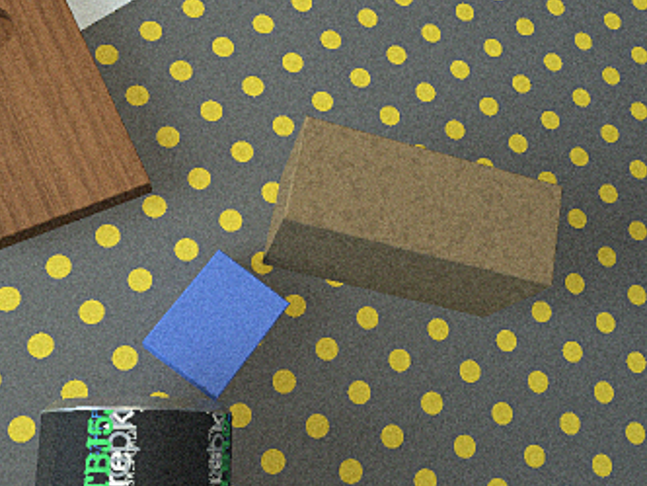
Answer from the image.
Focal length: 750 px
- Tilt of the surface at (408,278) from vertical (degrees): 0
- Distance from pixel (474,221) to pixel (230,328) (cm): 11.7
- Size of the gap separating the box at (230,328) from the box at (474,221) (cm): 1.1
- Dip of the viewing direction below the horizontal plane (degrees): 70
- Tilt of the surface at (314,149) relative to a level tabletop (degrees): 0
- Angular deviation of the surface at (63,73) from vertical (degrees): 90
